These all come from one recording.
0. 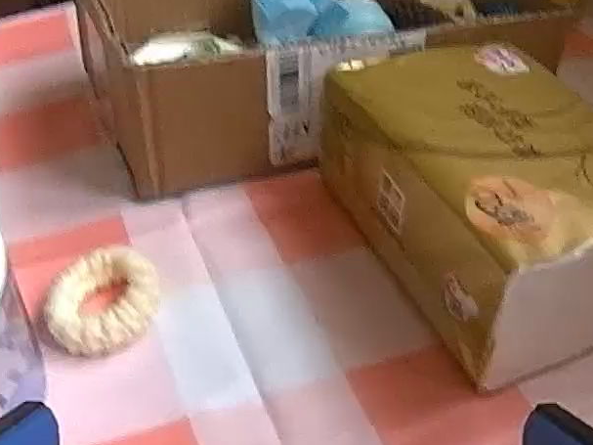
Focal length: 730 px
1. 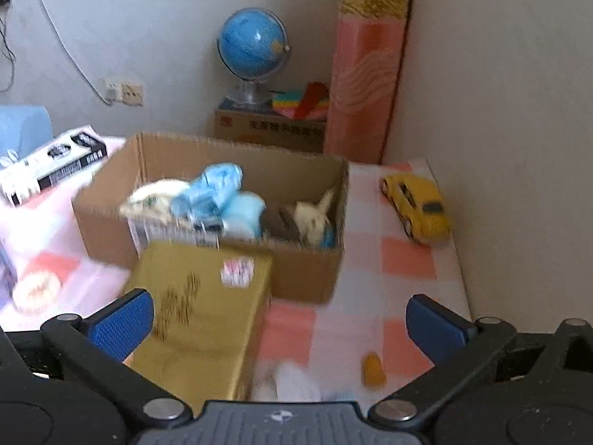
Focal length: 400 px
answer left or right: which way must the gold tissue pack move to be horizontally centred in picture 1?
right
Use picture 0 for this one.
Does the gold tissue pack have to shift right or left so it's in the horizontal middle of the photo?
left
